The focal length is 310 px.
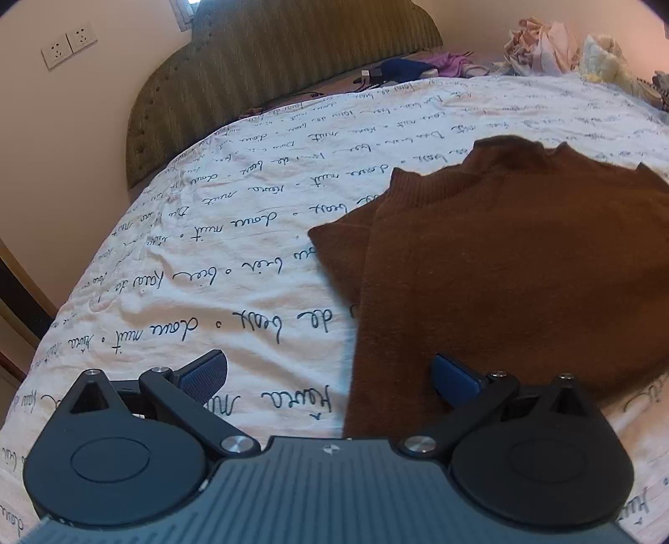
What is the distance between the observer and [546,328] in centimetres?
14.5

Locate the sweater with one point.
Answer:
[523,268]

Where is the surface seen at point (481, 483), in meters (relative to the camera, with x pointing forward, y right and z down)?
(0.044, 0.028, 0.038)

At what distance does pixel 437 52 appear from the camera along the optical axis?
5.309 feet

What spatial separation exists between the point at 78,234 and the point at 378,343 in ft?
3.066

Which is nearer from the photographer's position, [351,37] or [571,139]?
[571,139]

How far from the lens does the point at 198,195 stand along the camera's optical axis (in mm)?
364

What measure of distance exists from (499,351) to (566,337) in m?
0.049

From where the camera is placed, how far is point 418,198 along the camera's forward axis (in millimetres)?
254

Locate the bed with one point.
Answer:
[251, 260]

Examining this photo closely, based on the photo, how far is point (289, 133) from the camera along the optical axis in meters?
0.467

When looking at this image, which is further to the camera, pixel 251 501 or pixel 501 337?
pixel 501 337

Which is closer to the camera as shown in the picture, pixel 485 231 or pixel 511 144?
pixel 485 231

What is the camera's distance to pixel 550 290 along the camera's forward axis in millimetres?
154

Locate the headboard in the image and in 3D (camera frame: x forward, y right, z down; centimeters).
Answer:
(268, 67), at (90.4, -21.8, -75.2)

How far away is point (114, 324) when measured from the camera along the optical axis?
232 mm

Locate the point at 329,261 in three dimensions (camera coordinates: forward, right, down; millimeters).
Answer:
(225, 0, -14)

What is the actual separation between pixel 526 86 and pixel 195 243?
693 mm

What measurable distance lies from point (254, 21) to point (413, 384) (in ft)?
3.875

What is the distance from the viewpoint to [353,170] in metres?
0.349
